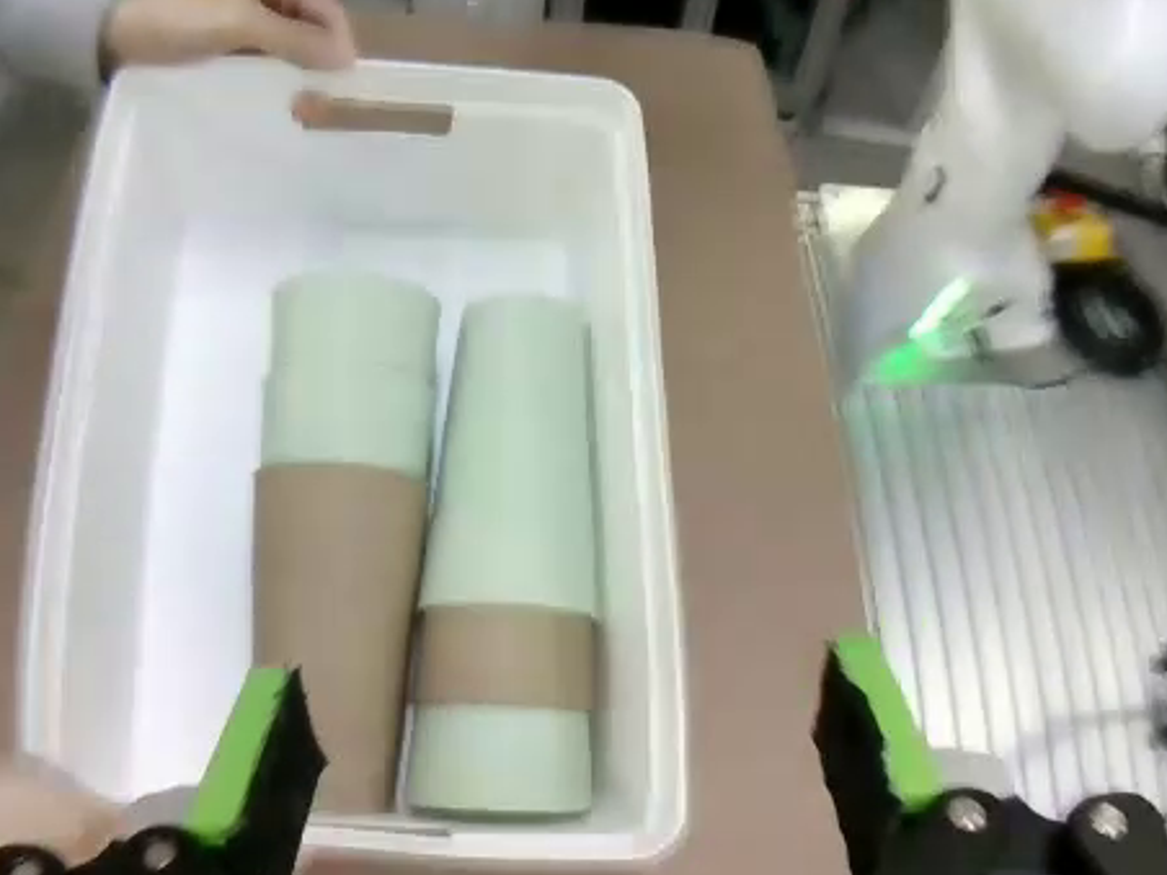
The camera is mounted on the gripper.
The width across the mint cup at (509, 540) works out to 7 cm.
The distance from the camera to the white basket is 50 cm.
